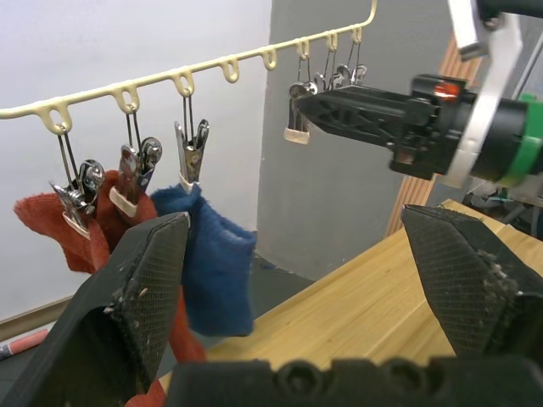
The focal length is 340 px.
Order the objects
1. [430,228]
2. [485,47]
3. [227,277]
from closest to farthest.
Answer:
[430,228]
[485,47]
[227,277]

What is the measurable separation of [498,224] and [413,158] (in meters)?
0.45

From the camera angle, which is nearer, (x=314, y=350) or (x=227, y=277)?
(x=227, y=277)

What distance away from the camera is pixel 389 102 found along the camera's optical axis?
0.19 m

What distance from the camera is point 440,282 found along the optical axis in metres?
0.08

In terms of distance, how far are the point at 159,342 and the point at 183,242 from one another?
0.03 meters

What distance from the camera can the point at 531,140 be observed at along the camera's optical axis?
0.552 feet

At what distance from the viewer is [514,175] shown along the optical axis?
0.18 metres

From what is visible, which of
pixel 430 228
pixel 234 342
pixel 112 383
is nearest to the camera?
pixel 112 383

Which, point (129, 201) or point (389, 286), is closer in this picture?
point (129, 201)

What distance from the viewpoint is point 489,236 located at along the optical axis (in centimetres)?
7.4

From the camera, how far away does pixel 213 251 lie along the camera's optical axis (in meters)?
0.22

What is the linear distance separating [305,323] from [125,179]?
0.25 metres

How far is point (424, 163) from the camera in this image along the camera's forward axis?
0.19 m

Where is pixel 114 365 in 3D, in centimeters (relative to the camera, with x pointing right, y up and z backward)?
(-3.1, -3.3, -6.5)

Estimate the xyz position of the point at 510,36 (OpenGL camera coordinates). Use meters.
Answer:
(0.116, 0.079, -0.159)

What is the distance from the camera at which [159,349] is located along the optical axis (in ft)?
0.26

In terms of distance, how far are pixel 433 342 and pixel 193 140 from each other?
32.1 cm

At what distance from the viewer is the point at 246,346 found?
0.32 meters

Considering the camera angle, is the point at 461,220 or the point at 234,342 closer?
the point at 461,220

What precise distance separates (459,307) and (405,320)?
32.8cm

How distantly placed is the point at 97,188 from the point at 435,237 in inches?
7.12

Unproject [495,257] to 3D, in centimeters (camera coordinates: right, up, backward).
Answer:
(4.7, -1.2, -6.8)
